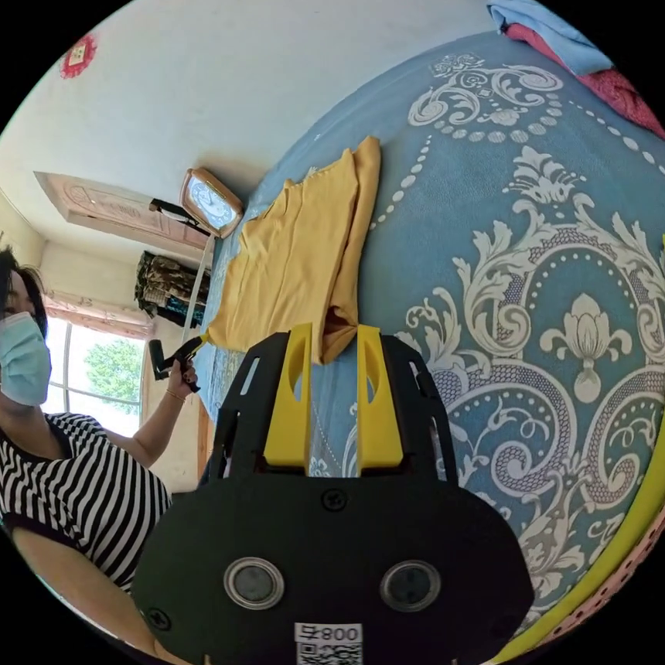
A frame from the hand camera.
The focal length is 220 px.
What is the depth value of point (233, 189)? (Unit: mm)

1042

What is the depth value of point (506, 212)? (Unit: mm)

142

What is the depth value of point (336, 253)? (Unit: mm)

291

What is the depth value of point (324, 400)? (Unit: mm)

285

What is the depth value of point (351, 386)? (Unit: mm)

256

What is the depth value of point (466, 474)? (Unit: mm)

133

